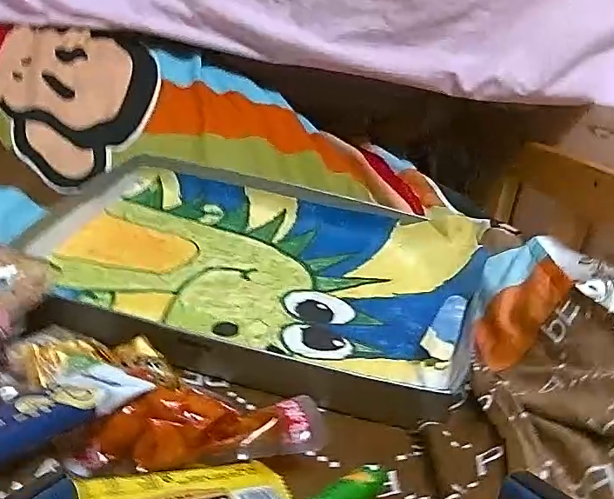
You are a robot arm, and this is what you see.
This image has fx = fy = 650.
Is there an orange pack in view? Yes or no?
Yes

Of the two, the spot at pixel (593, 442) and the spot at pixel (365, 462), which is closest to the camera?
The spot at pixel (593, 442)

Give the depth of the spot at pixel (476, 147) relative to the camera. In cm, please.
92.8 cm

